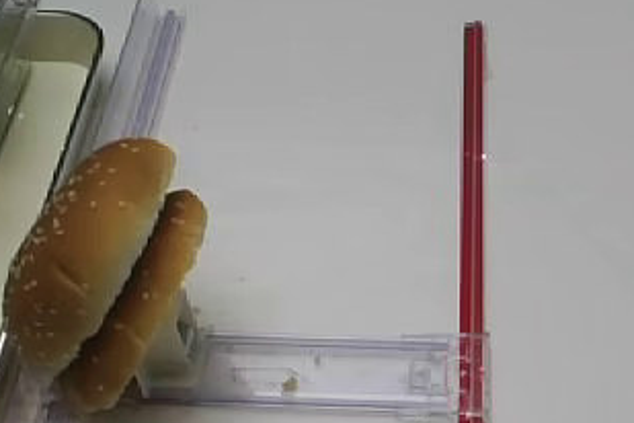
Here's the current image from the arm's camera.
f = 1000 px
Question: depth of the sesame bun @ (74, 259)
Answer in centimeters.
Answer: Roughly 32.0 cm.

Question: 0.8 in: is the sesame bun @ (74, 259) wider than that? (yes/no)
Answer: yes

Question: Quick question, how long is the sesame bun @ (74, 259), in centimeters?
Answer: Approximately 8.5 cm.

